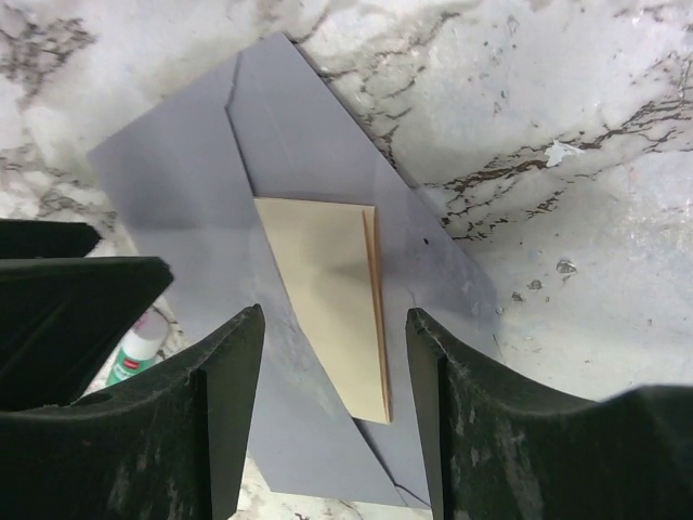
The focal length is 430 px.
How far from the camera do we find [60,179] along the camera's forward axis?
22.7 cm

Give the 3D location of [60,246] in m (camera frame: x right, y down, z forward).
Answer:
(-0.134, -0.008, 0.194)

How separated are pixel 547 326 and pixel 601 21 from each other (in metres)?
0.096

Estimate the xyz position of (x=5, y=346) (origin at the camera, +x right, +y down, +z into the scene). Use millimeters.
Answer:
(-101, 24, 123)

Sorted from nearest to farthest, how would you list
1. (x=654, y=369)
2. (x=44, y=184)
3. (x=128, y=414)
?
(x=128, y=414) < (x=654, y=369) < (x=44, y=184)

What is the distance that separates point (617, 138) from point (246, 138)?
0.423 feet

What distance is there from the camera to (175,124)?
18.1 cm

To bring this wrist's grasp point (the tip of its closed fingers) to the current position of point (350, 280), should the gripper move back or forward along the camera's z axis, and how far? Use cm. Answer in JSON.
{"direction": "forward", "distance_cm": 2.8}

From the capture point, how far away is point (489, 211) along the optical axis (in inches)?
5.63

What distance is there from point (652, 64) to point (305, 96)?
104 mm

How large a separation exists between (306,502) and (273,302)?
0.142 m

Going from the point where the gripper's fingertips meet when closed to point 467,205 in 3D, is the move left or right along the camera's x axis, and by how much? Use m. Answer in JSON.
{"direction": "right", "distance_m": 0.046}

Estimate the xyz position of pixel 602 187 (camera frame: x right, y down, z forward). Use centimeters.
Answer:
(7.6, -2.3, 12.7)

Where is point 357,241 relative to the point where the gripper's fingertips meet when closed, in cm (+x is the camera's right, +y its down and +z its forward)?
(0.9, -2.8, 1.8)

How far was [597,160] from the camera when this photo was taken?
12.4 cm

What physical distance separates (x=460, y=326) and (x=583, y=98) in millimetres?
88

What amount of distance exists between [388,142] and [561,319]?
3.41 inches

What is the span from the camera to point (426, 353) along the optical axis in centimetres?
10.9

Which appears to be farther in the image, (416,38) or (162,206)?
(162,206)

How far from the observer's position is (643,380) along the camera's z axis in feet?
0.476

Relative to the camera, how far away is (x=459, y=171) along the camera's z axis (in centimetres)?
14.1

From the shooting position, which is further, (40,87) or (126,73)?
(40,87)

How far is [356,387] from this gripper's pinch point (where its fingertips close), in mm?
65

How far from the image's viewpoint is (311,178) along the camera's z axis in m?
0.165

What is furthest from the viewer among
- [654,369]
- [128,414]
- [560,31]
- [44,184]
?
[44,184]

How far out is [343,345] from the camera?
0.634 ft
